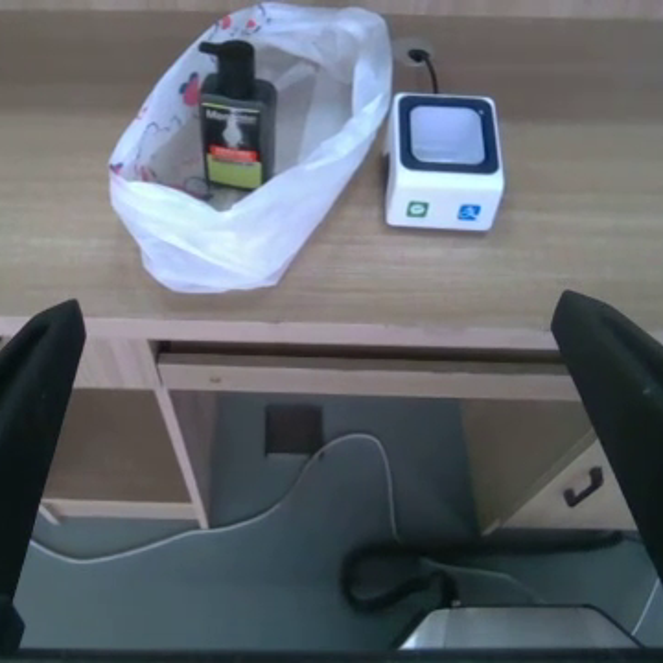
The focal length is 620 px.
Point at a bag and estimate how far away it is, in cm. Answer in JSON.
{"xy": [223, 240], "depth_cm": 44.1}
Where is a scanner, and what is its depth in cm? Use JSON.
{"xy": [444, 159], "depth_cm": 49.9}
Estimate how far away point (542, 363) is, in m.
0.549
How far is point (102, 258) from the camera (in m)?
0.515
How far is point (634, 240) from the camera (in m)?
0.522
